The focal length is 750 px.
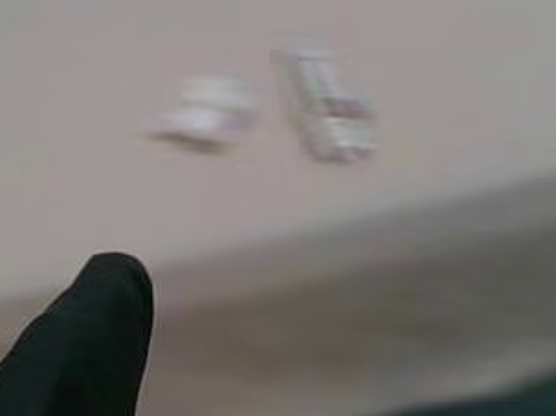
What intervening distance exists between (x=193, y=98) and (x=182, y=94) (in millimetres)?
12

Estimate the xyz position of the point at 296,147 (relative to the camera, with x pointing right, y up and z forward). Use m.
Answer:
(0.014, 0.046, 0.578)

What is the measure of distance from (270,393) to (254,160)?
195mm

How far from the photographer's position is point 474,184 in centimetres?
53.7

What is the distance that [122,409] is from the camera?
3.70 inches

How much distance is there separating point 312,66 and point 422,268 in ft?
0.662

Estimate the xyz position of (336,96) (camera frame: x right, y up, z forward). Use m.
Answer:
(0.048, 0.091, 0.610)

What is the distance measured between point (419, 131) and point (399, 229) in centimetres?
8.9

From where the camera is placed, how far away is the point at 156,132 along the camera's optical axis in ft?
1.976

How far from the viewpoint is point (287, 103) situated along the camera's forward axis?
611 millimetres

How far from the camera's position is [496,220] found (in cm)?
53.6

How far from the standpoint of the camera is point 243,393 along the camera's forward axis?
0.613 metres

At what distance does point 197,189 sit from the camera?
56.1 cm

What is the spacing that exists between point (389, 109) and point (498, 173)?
104mm

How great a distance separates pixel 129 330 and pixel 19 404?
0.026m

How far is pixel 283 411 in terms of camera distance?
0.639 metres

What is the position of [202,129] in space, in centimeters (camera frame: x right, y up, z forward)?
(-6.0, 6.3, 59.8)

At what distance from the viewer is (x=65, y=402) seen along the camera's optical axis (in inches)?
2.84
